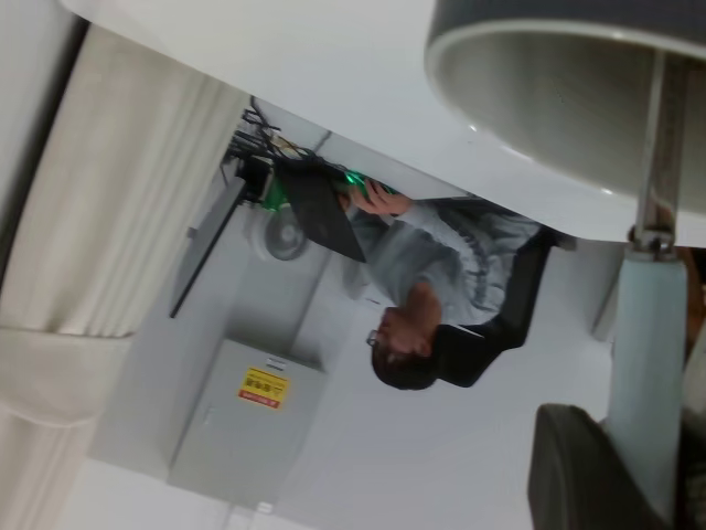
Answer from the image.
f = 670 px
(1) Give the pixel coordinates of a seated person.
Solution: (442, 277)
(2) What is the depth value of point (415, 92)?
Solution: 45.7cm
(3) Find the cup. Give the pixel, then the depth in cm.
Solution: (530, 101), 13.7cm
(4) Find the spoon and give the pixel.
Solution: (651, 364)
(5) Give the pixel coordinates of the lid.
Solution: Not found
